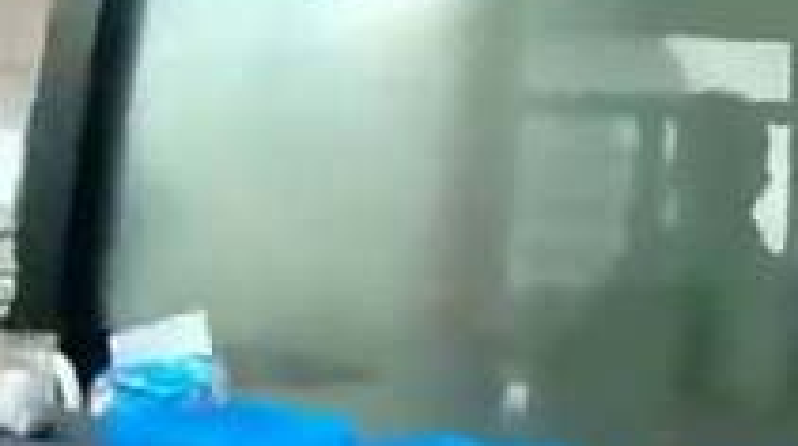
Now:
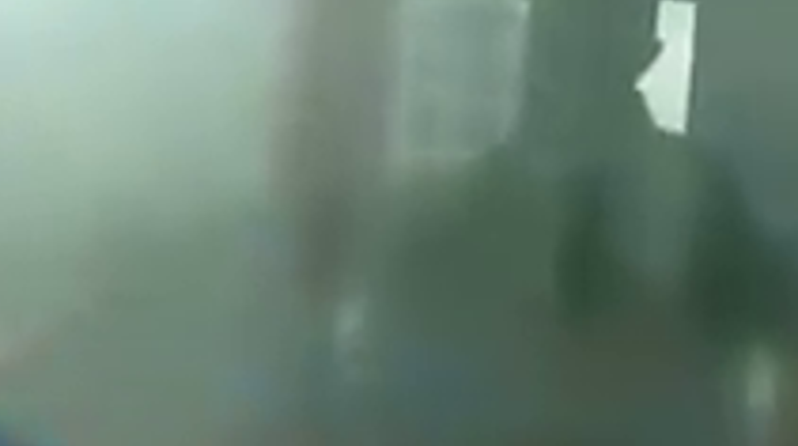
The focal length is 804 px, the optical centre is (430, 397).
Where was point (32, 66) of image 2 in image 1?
[336, 179]
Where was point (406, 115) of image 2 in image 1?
[607, 222]
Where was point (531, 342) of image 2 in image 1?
[684, 355]
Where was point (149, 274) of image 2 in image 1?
[431, 321]
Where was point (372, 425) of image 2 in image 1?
[586, 412]
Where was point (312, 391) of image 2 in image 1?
[546, 393]
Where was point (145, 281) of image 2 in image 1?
[428, 326]
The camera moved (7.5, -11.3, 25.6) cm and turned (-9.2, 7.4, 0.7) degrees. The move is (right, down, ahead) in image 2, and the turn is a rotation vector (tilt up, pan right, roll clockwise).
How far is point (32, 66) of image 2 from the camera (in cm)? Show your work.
Same point in image 1: (336, 179)
Lens distortion: too large to triangulate
Depth ≈ 46.7 cm
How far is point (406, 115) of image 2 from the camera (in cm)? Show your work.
Same point in image 1: (607, 222)
Lens distortion: too large to triangulate
Depth ≈ 38.5 cm
